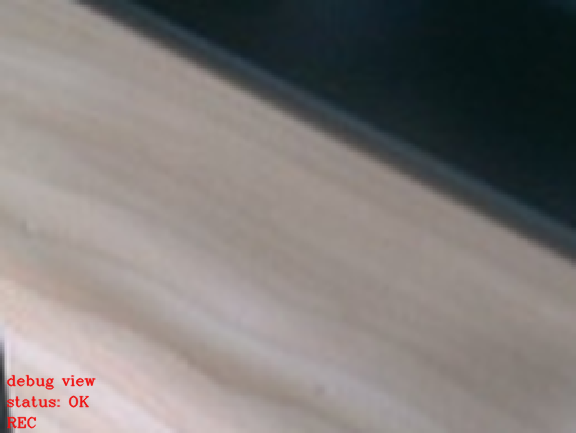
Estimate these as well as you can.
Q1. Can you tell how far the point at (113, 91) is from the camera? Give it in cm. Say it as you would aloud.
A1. Thirty-one centimetres

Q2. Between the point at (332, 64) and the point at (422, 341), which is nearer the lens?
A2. The point at (422, 341)

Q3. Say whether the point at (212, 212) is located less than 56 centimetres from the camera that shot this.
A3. Yes

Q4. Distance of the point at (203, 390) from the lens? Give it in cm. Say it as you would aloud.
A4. Twenty-six centimetres

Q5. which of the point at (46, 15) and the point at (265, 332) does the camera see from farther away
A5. The point at (46, 15)

